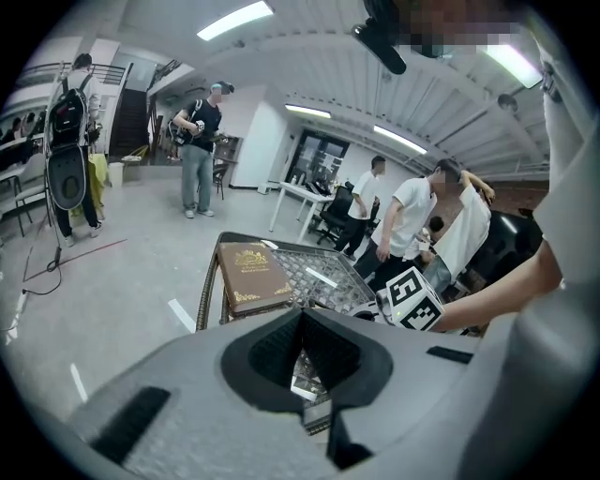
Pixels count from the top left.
The z-distance from the camera to pixel (168, 259) is 0.96 metres.
Judging by eye, pixel (230, 229) is 1.76 metres from the camera.
The image puts pixel (184, 197) at a depth of 1.48 metres.
The direct distance between pixel (230, 229) and pixel (184, 197) works out to 0.74 metres.
Of pixel (239, 120) and pixel (296, 125), the more remote from the camera is pixel (296, 125).
